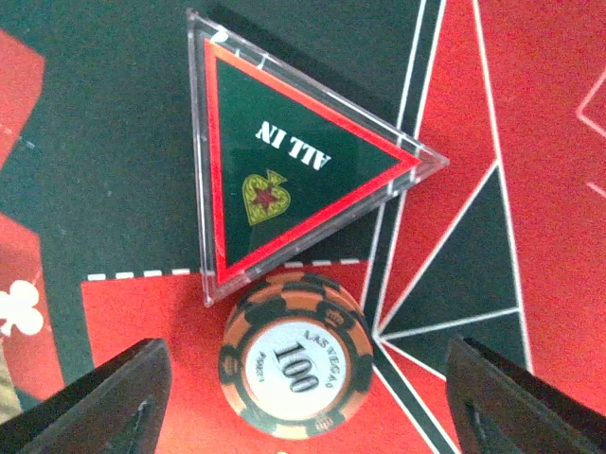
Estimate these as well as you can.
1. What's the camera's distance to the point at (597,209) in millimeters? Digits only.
101
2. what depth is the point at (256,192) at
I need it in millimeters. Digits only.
94
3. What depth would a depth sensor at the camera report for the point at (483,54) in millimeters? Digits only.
94
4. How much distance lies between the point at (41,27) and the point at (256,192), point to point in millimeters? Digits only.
67
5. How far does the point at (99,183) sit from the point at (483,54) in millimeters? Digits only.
105
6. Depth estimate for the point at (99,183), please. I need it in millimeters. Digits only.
97
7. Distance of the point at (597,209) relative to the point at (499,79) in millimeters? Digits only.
45
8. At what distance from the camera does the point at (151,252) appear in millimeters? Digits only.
99
